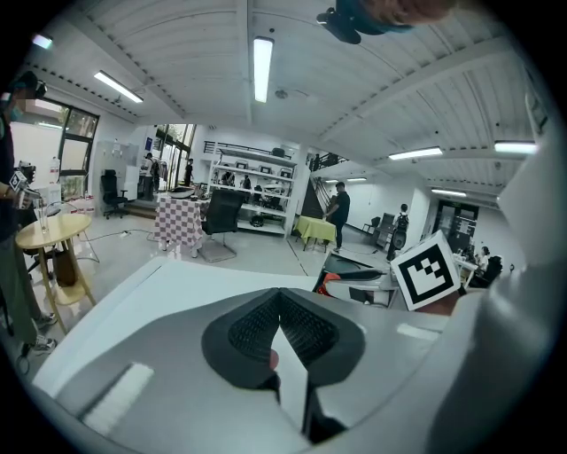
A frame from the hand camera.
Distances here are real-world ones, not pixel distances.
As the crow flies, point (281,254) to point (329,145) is 327 centimeters.
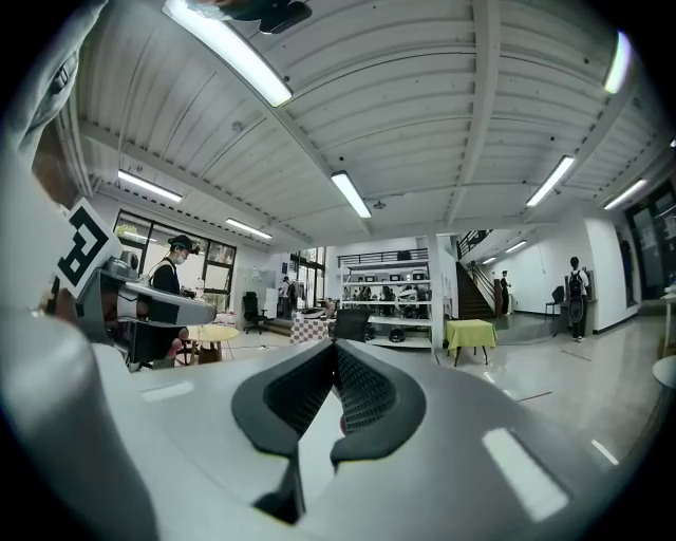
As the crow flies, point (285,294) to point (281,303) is 37 centimeters.
